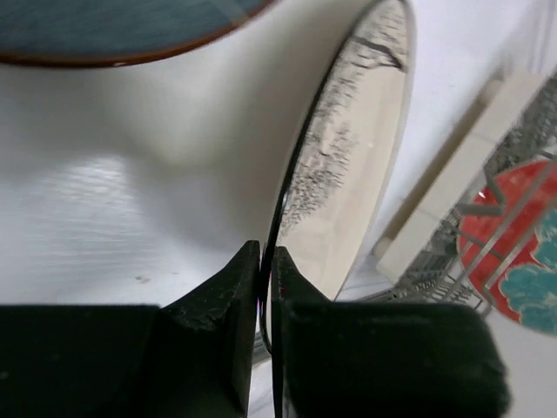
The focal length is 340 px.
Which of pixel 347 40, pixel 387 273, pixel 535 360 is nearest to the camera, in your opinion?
pixel 347 40

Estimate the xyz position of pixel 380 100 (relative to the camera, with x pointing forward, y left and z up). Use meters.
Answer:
(0.227, -0.068, 0.074)

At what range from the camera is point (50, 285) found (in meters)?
0.146

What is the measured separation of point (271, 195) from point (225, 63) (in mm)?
96

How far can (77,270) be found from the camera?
0.151 meters

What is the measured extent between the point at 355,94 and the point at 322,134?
0.115 ft

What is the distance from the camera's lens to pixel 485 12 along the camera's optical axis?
0.286 m

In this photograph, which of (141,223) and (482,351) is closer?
(482,351)

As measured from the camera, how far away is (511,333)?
28.51 inches

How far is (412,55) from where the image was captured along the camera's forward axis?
0.781 feet

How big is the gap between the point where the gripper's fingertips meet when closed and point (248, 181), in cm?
6.0

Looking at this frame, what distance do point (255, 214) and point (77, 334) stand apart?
18.9 cm

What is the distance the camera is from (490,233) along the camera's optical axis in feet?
1.487

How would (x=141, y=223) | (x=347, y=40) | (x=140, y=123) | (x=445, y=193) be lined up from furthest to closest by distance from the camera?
(x=445, y=193) → (x=347, y=40) → (x=141, y=223) → (x=140, y=123)

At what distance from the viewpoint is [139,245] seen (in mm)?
168

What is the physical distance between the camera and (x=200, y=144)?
15.9 cm

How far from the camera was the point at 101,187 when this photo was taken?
0.137 meters

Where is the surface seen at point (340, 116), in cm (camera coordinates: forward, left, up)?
(19.7, -3.6, 5.5)

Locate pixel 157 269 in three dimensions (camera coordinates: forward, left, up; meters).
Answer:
(0.187, 0.066, -0.031)

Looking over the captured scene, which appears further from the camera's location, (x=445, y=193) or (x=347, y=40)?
(x=445, y=193)

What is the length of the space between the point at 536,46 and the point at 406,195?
0.271 m

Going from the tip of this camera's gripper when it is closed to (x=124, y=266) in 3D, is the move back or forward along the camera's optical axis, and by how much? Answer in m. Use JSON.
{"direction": "forward", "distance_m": 0.020}

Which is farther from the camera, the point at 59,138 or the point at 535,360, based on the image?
the point at 535,360

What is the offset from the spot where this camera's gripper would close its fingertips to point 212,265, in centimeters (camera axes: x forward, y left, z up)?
(7.1, 3.6, -1.7)

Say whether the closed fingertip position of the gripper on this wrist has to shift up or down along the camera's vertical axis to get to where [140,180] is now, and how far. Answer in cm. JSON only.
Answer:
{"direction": "up", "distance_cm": 3.0}

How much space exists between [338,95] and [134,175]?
4.47 inches

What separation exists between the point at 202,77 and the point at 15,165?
0.074 metres
